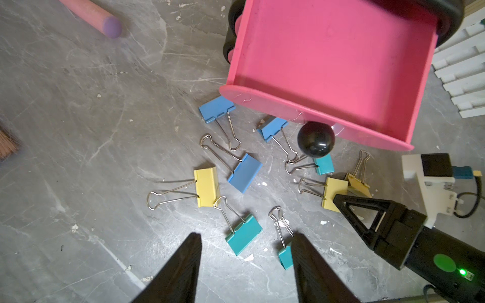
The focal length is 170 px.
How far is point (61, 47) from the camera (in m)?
0.23
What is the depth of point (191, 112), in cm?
25.7
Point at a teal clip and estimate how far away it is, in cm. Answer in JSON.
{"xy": [241, 236], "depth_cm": 24.5}
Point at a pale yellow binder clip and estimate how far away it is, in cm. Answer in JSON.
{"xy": [206, 181], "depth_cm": 24.0}
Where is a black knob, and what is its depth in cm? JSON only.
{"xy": [315, 134], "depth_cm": 13.6}
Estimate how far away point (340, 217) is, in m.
0.30
